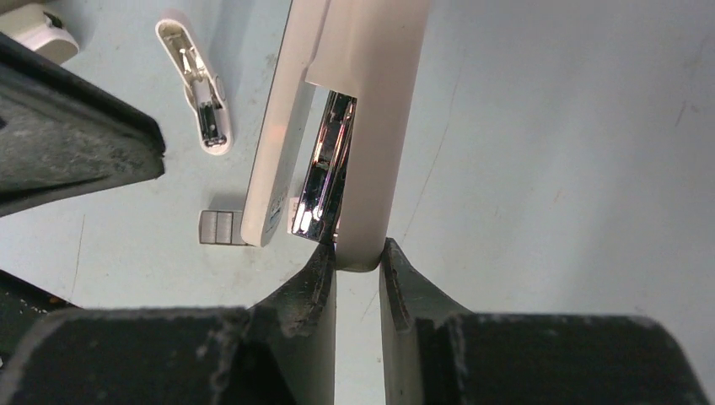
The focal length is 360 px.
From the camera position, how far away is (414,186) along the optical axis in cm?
32.1

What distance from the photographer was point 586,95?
0.328 metres

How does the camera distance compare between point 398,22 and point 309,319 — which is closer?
point 309,319

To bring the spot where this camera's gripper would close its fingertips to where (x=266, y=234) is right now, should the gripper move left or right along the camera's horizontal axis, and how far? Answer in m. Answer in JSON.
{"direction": "left", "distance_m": 0.032}

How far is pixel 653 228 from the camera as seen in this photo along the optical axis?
32.2 centimetres

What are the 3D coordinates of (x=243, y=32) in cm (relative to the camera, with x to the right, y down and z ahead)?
(-10.6, -15.3, 32.5)

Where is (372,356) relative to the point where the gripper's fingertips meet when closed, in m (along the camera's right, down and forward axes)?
(0.011, 0.115, 0.163)

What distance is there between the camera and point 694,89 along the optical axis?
331mm

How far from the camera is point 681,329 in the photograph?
0.318 m

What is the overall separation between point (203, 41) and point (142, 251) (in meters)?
0.193

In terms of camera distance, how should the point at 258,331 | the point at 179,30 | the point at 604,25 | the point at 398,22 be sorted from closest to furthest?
the point at 258,331 < the point at 398,22 < the point at 179,30 < the point at 604,25

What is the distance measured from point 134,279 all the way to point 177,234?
0.054 m

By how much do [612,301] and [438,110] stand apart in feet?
0.755

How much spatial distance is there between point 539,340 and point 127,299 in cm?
36.0

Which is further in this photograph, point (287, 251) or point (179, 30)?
point (287, 251)

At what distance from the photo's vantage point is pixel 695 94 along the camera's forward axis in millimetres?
330

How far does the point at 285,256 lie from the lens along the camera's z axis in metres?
0.315

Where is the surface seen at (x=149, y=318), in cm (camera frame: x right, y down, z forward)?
(-2.0, 1.1, 3.5)

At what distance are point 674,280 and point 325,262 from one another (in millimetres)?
361

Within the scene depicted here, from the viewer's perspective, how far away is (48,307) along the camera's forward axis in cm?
30.9

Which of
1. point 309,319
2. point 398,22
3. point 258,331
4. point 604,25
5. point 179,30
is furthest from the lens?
point 604,25

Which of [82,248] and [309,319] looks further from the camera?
[82,248]

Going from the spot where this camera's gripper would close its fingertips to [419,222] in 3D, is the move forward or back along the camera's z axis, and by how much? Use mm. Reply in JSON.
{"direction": "forward", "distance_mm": 170}

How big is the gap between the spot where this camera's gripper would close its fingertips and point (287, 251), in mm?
179

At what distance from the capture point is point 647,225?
32.3 centimetres

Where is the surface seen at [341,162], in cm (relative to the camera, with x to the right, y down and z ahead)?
(-0.6, -1.4, 12.5)

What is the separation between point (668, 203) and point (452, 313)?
0.361 m
